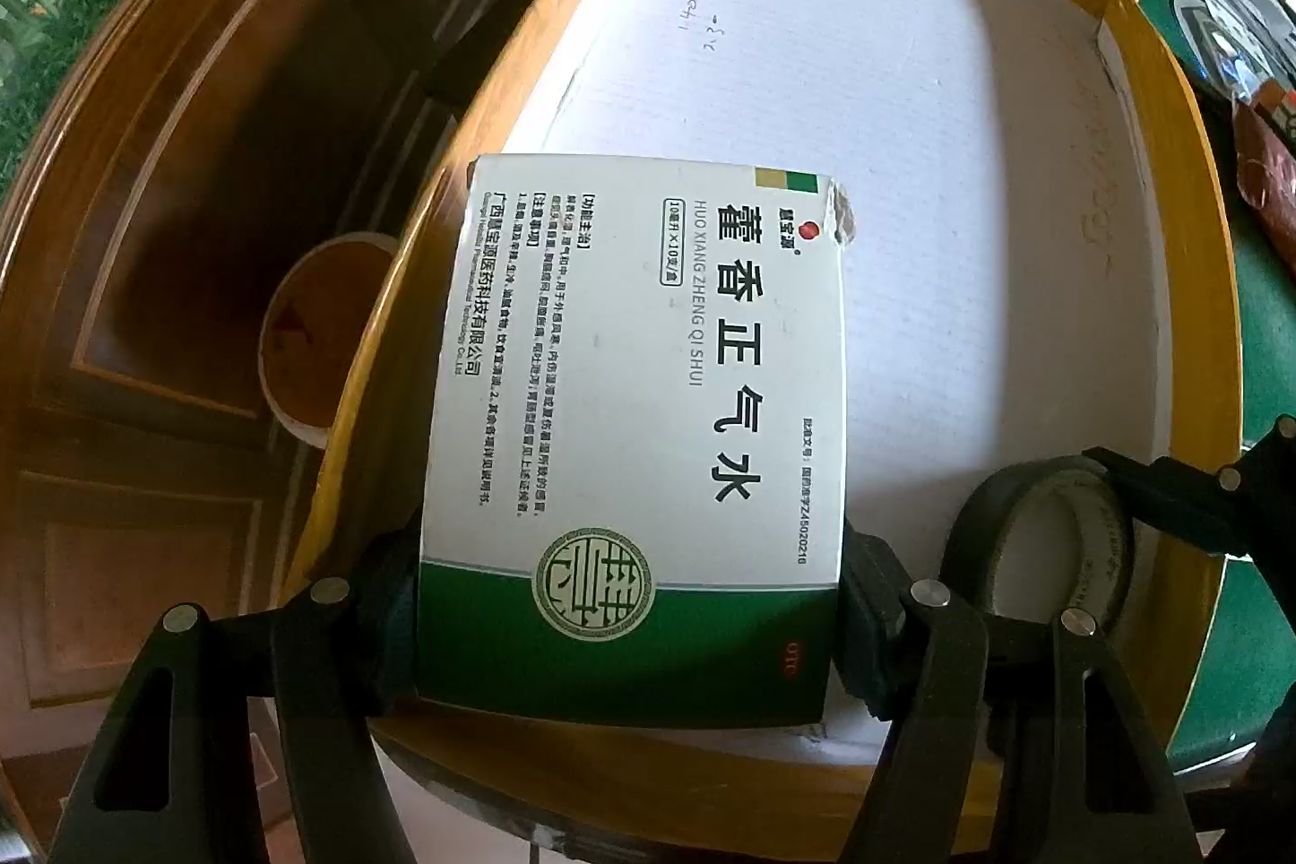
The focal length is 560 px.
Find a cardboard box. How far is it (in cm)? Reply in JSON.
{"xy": [631, 539], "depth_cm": 8.4}
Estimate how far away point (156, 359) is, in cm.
55.4
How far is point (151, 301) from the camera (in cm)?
53.8
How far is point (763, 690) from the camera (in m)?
0.078
